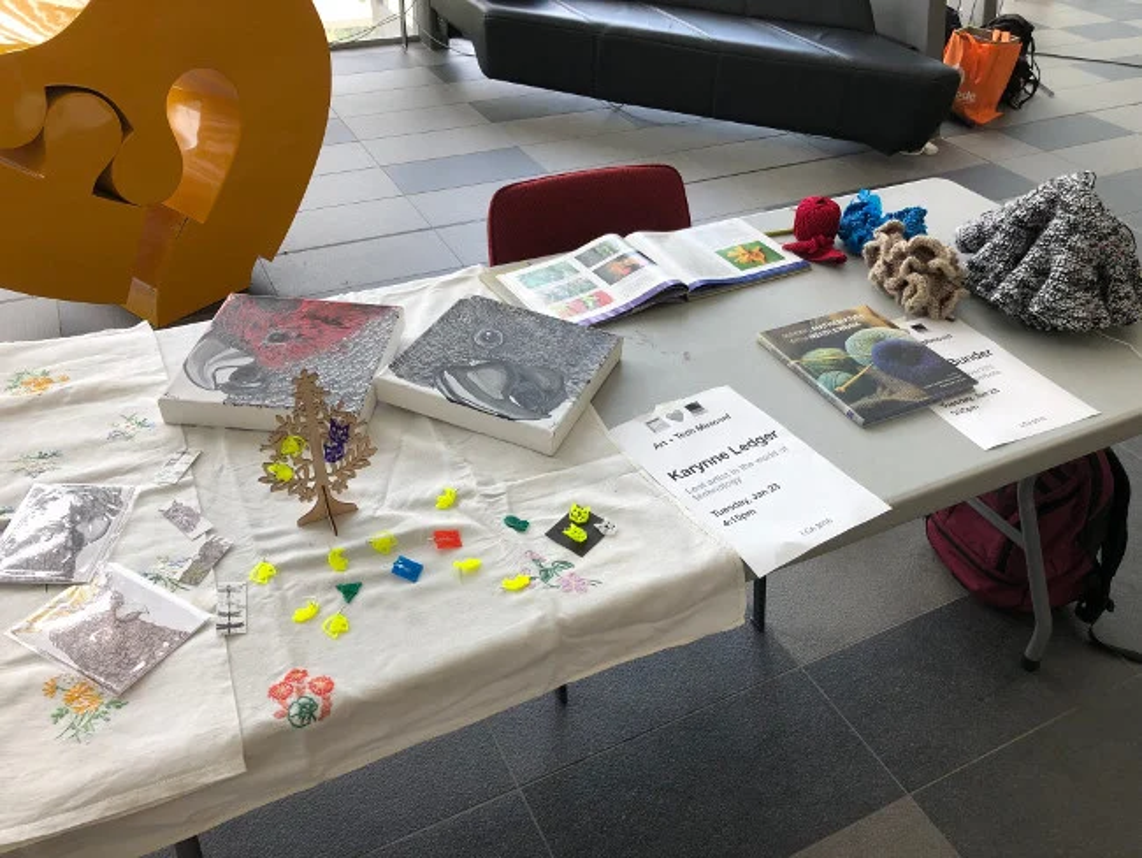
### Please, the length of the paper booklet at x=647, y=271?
1.6 feet.

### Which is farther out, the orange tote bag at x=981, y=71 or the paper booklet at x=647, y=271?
The orange tote bag.

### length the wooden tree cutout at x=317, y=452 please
0.7 feet.

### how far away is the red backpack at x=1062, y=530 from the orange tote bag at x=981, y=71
9.2 feet.

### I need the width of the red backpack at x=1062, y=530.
1.0 feet.

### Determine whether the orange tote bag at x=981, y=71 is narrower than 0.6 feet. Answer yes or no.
No.

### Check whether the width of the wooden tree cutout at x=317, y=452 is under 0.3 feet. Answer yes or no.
No.

